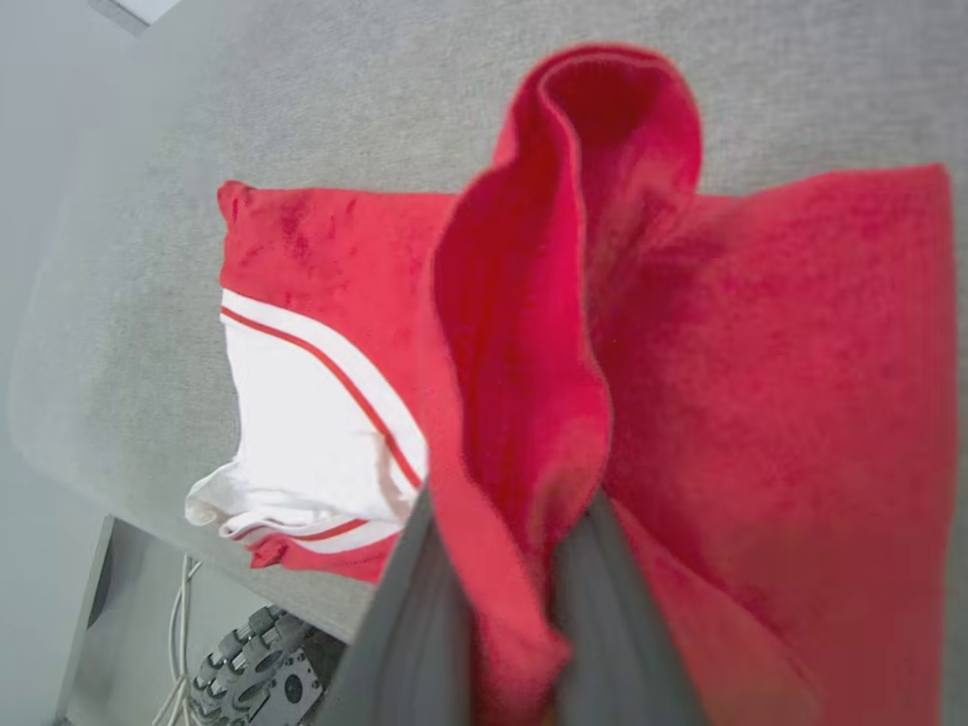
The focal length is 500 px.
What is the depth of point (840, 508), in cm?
12.1
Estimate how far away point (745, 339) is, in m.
0.14
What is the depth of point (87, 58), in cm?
77.6
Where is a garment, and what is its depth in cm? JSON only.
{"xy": [643, 339], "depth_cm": 14.8}
